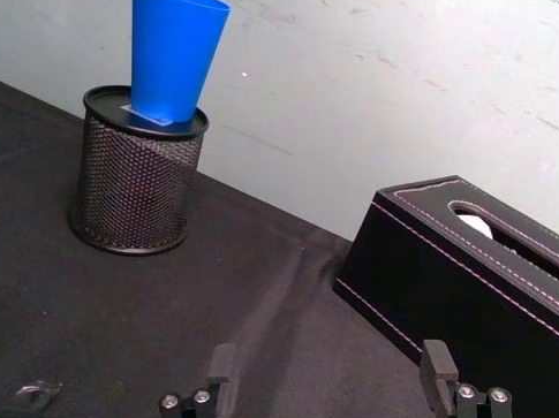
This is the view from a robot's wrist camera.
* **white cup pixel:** No white cup in view
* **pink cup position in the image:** Not visible
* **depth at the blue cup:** 28.9cm
